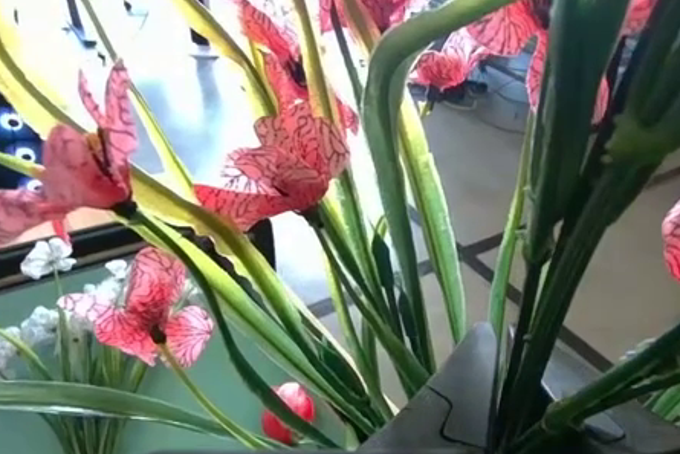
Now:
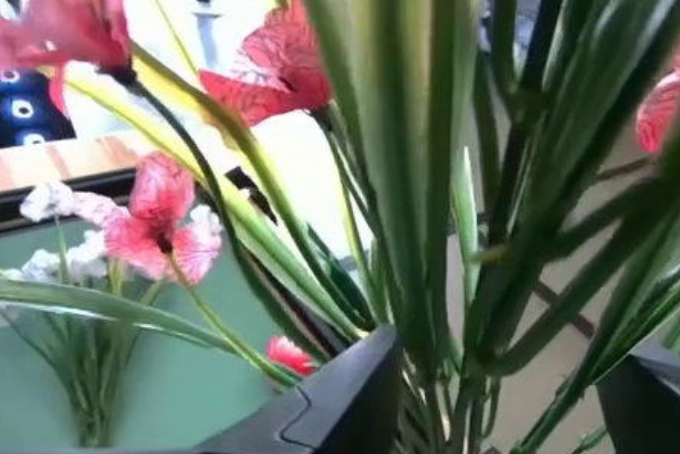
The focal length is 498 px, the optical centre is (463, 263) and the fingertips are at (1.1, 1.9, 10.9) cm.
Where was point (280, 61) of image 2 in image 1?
[271, 172]
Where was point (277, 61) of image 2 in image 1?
[268, 172]
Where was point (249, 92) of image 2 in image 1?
[242, 201]
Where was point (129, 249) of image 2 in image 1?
[122, 341]
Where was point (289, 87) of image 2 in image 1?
[280, 192]
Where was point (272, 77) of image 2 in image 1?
[264, 185]
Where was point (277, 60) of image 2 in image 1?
[268, 171]
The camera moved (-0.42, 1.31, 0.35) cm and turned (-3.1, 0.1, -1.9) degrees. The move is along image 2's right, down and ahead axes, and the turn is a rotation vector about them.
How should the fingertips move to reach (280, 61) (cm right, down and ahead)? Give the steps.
Match in image 1: (271, 172)
Lens distortion: small
Without the rotation = (271, 172) rotated by (3.1, -0.1, 1.9) degrees = (271, 137)
Shift in y = 137 - 61 = 76 px
Pixels from centre = 137 - 263 = -126 px
Depth = (focal length * move down - pixels from centre * move ahead) / shift = (498 * 1.31 - (-126) * 0.35) / 76 = (652.38 - (-44.1)) / 76 = 696.48 / 76 = 9.2 cm
Right of the camera = (x - centre x) * depth / focal length = (280 - 463) * 9.2 / 498 = -3.4 cm
Down from the camera = (y - centre y) * depth / focal length = (61 - 263) * 9.2 / 498 = -3.7 cm
From the fingertips = (right, down, depth) - fingertips = (-3.4, -3.7, 9.2) - (1.1, 1.9, 10.9) = (-4.5, -5.6, -1.7) cm
Between the fingers? no
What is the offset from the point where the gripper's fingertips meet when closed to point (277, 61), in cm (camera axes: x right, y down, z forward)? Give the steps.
Match in image 1: (268, 172)
Lens distortion: small
Without the rotation = (268, 172) rotated by (3.1, -0.1, 1.9) degrees = (268, 137)
Shift in y = 137 - 61 = 76 px
Pixels from centre = 137 - 263 = -126 px
Depth = (focal length * move down - pixels from centre * move ahead) / shift = (498 * 1.31 - (-126) * 0.35) / 76 = (652.38 - (-44.1)) / 76 = 696.48 / 76 = 9.2 cm
Right of the camera = (x - centre x) * depth / focal length = (277 - 463) * 9.2 / 498 = -3.4 cm
Down from the camera = (y - centre y) * depth / focal length = (61 - 263) * 9.2 / 498 = -3.7 cm
From the fingertips = (right, down, depth) - fingertips = (-3.4, -3.7, 9.2) - (1.1, 1.9, 10.9) = (-4.5, -5.6, -1.7) cm
Between the fingers? no
